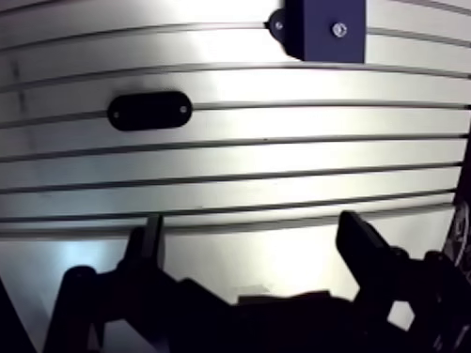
At full length, the holder measures close to 4.1 in.
The holder is approximately 1.8 in in width.
A straight line from the block located at [325, 29] to the holder located at [149, 111] would be 8.8 in long.
